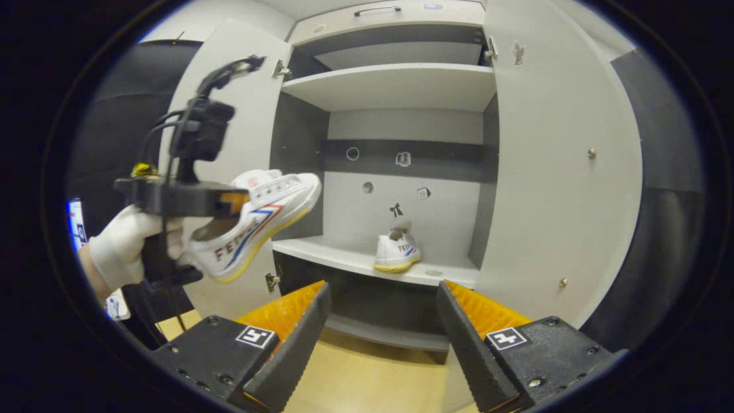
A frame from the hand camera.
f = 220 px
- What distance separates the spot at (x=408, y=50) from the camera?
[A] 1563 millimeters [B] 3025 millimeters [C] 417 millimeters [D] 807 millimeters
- [C]
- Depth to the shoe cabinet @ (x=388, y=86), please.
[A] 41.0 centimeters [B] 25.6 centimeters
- [A]
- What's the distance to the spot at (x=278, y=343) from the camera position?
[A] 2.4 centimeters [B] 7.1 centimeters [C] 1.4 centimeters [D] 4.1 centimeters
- [B]
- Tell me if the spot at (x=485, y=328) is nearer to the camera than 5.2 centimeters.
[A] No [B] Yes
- [A]
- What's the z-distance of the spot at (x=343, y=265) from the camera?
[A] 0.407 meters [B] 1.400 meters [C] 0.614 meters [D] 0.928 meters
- [A]
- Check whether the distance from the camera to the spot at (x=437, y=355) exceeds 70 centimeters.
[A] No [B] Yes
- [A]
